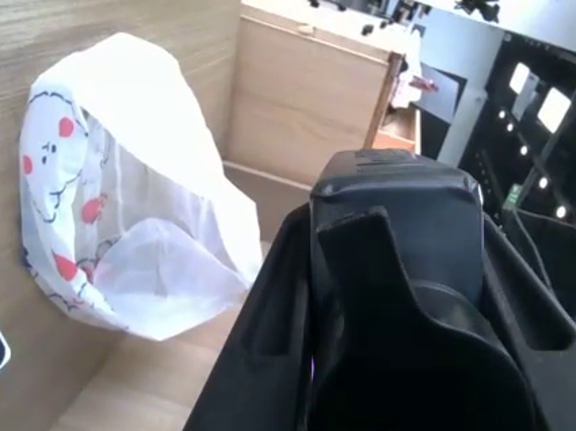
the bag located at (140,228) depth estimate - 54cm
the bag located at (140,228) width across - 19cm
